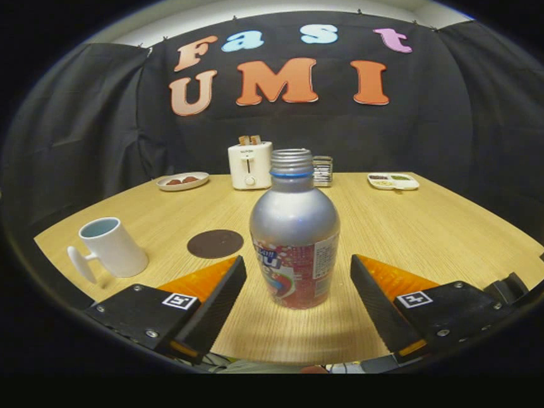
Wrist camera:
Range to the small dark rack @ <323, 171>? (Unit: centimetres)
about 65.9 cm

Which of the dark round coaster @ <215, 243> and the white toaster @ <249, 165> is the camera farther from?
the white toaster

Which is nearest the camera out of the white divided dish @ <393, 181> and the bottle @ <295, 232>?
the bottle

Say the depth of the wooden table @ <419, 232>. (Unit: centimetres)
about 32.9 cm

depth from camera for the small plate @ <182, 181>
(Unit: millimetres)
about 750 mm

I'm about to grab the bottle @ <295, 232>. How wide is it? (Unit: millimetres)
about 69 mm

